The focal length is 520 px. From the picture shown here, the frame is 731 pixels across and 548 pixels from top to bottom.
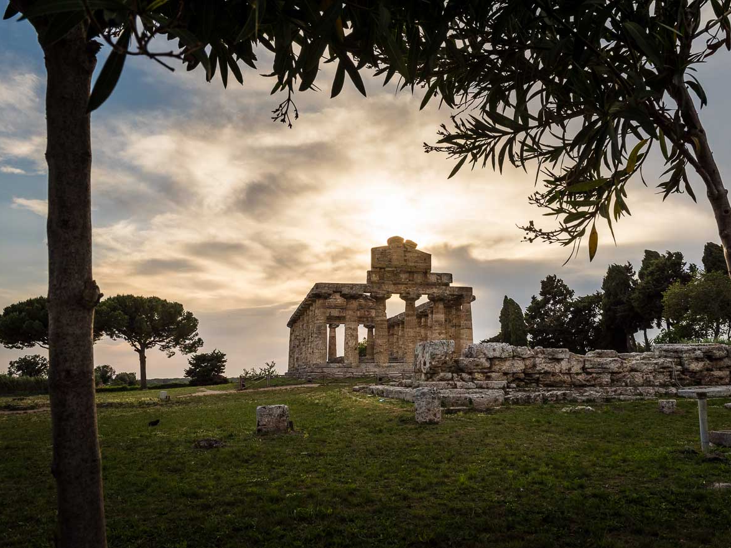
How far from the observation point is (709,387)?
1613 cm

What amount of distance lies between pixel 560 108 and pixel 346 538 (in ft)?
16.2

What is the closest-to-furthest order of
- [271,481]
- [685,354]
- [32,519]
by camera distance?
[32,519]
[271,481]
[685,354]

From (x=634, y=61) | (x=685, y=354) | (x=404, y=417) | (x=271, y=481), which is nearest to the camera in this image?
(x=634, y=61)

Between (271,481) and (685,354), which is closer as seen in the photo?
(271,481)

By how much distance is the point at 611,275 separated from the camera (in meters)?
45.8

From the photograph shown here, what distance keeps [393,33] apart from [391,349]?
51612mm

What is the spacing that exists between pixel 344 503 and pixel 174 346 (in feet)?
159

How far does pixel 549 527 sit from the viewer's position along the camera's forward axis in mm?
5322

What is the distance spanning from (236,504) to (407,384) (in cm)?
1364

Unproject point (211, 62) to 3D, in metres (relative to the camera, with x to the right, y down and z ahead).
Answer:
(-1.09, -1.49, 3.72)

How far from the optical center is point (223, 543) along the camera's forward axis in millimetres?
5051

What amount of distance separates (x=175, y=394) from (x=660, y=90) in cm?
2749

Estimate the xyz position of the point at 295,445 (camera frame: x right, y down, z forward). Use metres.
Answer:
(-1.29, 3.17, 9.68)

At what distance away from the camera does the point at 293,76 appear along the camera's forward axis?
163 inches

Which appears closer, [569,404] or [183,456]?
[183,456]

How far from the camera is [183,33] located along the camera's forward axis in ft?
8.74

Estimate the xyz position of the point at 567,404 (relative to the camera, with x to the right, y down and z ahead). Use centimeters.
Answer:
(555, 360, 1437)

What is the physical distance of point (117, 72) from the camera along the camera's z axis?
2.69 m

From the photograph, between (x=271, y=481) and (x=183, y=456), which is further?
(x=183, y=456)

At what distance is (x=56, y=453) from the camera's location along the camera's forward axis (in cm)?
346

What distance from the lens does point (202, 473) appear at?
7.73 m

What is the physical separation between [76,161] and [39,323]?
46.7 m
